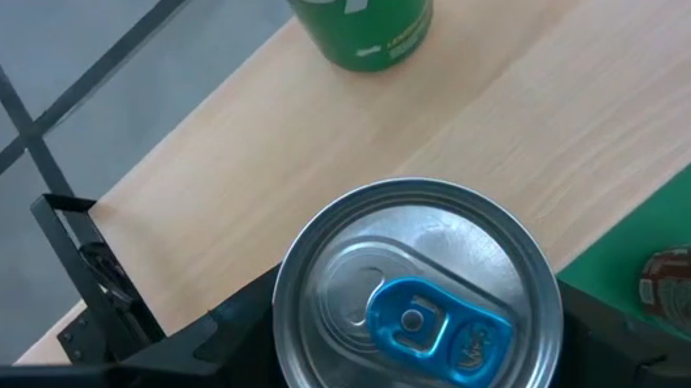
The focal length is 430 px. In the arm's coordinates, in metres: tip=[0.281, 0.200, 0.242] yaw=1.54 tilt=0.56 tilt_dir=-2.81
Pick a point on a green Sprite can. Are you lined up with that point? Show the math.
Green Sprite can: at (362, 4)
Going straight down, the gripper lands at: (403, 278)
Offset right in the picture: about -0.018 m
Offset up in the picture: about 0.102 m
Picture right, in the arm's axes = (cos(yaw), sin(yaw)) = (cos(1.54), sin(1.54)) = (0.031, 1.000)
Picture up, in the arm's axes = (-sin(yaw), cos(yaw)) = (-1.000, 0.031)
Move = offset right * picture right + offset up * picture up = -0.018 * (0.031, 1.000) + 0.102 * (-1.000, 0.031) = (-0.103, -0.015) m
Goal = tip + move = (0.281, 0.200) + (-0.103, -0.015) = (0.178, 0.185) m
Length of the move = sqrt((-0.103)^2 + (-0.015)^2) = 0.104 m
Lined up (within 0.02 m)? 0.104 >= 0.02, so no
